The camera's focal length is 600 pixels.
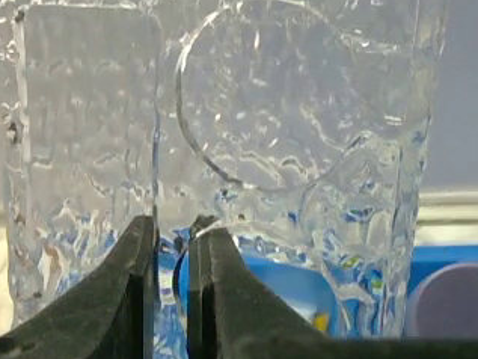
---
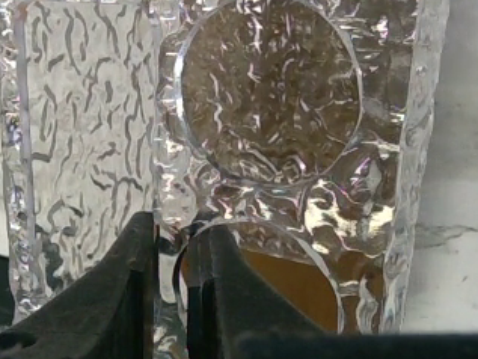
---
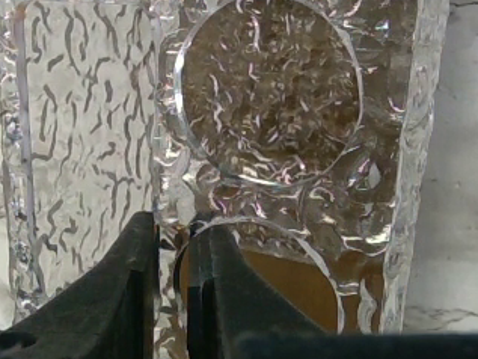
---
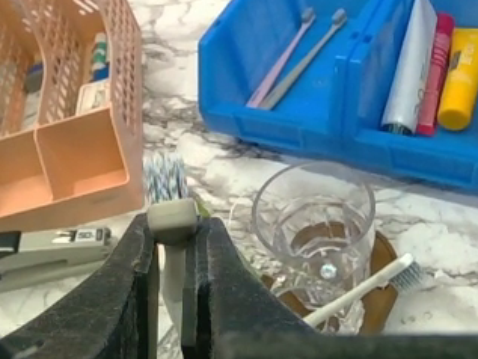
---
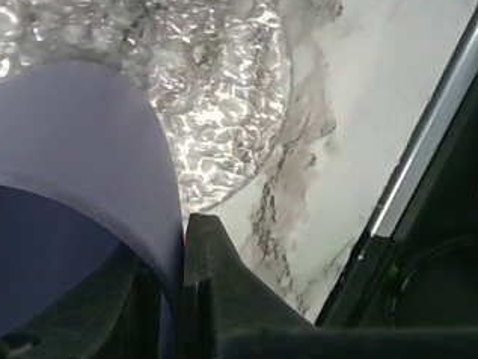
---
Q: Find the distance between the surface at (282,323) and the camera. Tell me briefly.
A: Estimated at 3.2 inches.
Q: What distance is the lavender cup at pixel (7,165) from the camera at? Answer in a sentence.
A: I'd say 3.9 inches.
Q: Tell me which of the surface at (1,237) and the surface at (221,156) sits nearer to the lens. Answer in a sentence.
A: The surface at (1,237) is in front.
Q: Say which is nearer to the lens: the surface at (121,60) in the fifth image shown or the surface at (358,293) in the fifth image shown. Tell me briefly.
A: Closer: the surface at (121,60) in the fifth image shown
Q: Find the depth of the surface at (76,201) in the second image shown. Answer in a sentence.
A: I'd say 6.1 inches.
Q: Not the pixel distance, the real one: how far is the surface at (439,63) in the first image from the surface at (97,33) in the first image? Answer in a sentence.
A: My estimate is 13.8 inches.
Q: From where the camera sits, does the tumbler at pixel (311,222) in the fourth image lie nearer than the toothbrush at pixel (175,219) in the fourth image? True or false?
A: false
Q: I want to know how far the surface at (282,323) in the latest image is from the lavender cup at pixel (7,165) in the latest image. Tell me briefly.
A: Looks like 2.1 inches.
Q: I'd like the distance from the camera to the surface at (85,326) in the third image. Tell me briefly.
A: 3.1 inches or so.
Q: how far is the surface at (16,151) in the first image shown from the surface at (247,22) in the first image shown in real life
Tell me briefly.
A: Roughly 2.6 inches in a straight line.
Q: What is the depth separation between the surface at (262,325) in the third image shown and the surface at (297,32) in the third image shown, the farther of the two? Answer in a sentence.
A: The surface at (297,32) in the third image shown is 2.1 inches farther back.
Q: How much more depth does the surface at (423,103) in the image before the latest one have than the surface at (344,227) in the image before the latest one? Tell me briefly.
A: Around 4.2 inches deeper.
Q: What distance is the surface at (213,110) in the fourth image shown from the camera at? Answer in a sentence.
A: The depth is 23.1 inches.
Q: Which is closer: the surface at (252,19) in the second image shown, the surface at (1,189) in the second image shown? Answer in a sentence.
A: The surface at (252,19) in the second image shown sits closer.
